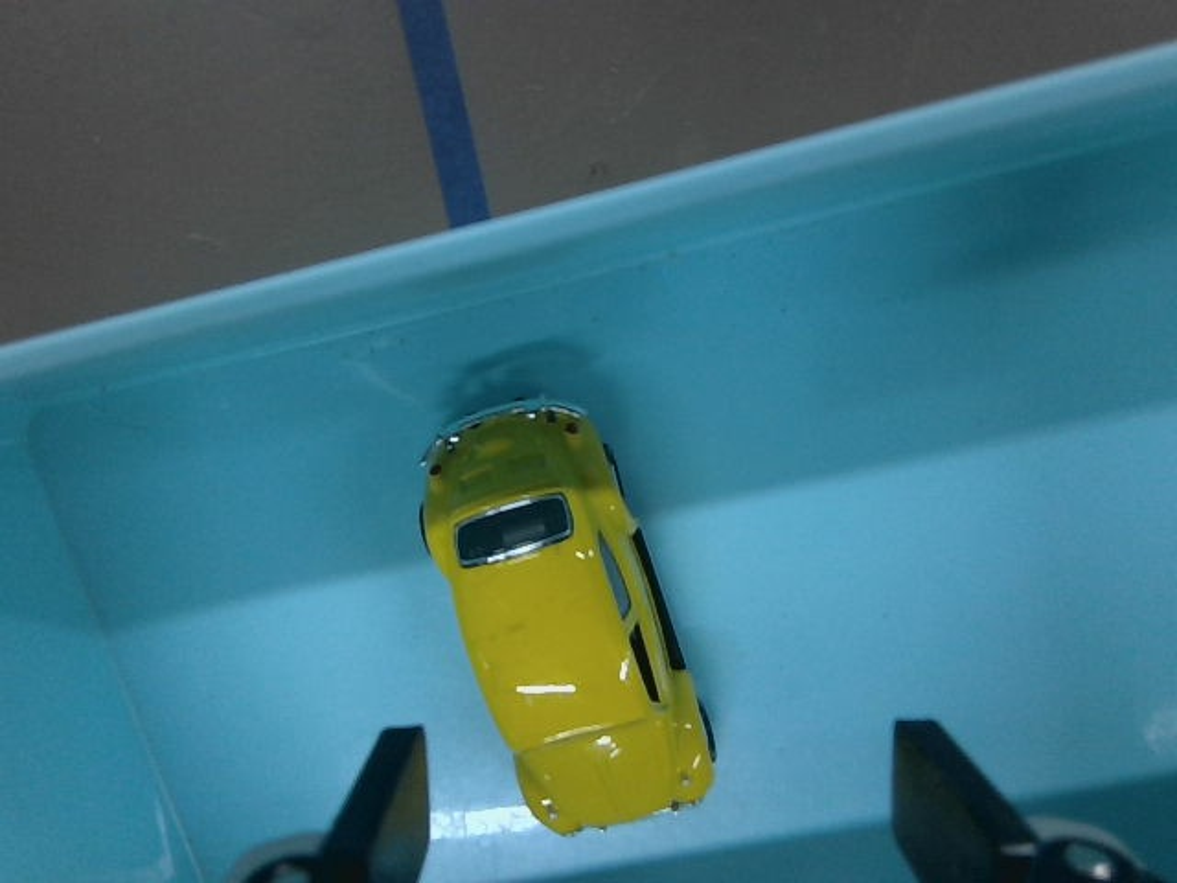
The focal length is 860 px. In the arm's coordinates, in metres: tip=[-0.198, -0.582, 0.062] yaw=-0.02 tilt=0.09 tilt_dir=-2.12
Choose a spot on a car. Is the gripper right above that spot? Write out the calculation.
Car: pixel (528, 525)
Where the gripper would land: (652, 681)
Gap right in the image ≈ -0.026 m
Gap up in the image ≈ 0.036 m
Image right, in the arm's axes = (cos(yaw), sin(yaw)) = (cos(-0.02), sin(-0.02)) = (1.000, -0.020)
Image up, in the arm's axes = (-sin(yaw), cos(yaw)) = (0.020, 1.000)
Move = gap right · image right + gap up · image up = -0.026 · (1.000, -0.020) + 0.036 · (0.020, 1.000) = (-0.025, 0.037) m
Target = tip + move = (-0.198, -0.582) + (-0.025, 0.037) = (-0.223, -0.545) m
Distance to move = √((-0.025)² + 0.037²) = 0.045 m
Lined up (within 0.02 m)? 0.045 ≥ 0.02, so no
